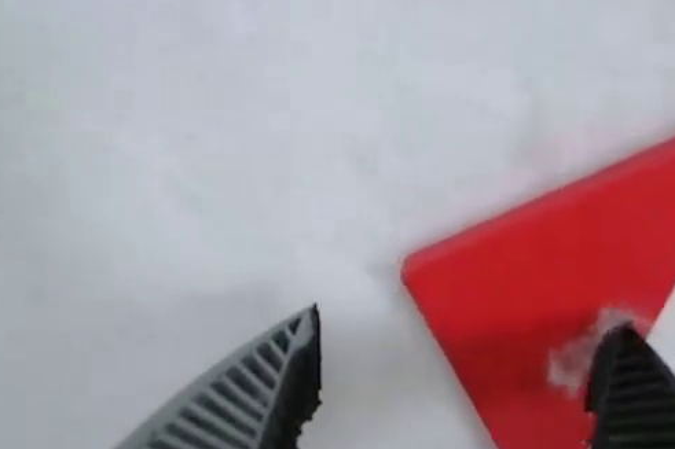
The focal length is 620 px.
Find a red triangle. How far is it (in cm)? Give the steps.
Location: (513, 289)
Endpoints: (480, 225), (653, 320)
Span in pixels = sqrt((653 - 480)^2 + (320 - 225)^2) = 197 px
Actual span ≈ 4.1 cm
Depth = focal length * actual span / span in pixels = 620 * 4.1 / 197 = 12.9 cm
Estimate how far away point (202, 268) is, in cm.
13.6
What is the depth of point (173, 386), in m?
0.148
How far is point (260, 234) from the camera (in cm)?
13.1
